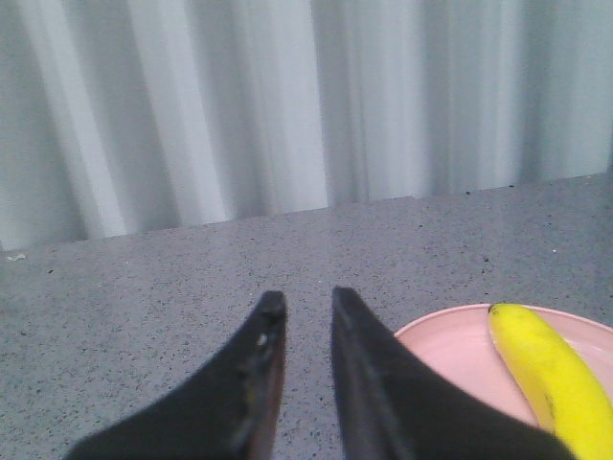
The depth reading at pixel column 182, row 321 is 18.3 in.
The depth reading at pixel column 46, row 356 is 17.1 in.
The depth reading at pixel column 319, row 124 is 26.1 in.
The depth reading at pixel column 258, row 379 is 2.8 in.
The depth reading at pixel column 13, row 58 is 24.3 in.
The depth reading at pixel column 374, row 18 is 24.4 in.
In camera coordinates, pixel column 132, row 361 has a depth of 16.4 in.
